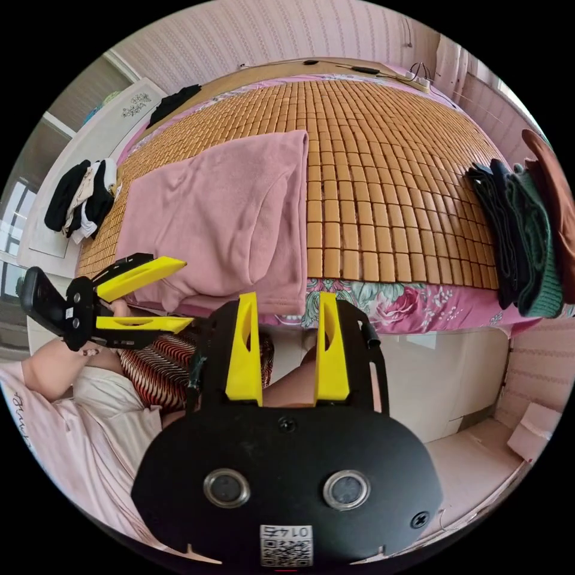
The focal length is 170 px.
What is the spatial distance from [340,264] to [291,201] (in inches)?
4.64

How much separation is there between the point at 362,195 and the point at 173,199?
0.393 m

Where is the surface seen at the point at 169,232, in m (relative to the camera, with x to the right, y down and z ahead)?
(-0.246, -0.128, 0.283)

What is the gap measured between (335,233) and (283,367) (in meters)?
0.658

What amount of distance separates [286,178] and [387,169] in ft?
0.621

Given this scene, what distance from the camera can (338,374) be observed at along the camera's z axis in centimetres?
6.6

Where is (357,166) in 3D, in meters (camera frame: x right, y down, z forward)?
(0.123, -0.229, 0.236)

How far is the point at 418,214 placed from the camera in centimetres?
20.8

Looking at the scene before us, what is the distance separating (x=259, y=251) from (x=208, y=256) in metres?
0.090

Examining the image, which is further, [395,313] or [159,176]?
[159,176]

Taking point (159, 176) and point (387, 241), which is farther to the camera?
point (159, 176)

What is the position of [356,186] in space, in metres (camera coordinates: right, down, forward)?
(0.111, -0.178, 0.231)

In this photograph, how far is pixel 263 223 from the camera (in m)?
0.237

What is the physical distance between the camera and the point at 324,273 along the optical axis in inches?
8.90

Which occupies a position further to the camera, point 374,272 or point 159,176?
point 159,176

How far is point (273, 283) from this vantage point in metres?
0.235

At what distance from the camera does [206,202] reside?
270 millimetres

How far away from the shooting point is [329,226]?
0.232 m

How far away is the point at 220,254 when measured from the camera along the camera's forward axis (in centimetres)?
24.8

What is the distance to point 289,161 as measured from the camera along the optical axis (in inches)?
9.31

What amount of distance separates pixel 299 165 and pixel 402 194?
0.180 m
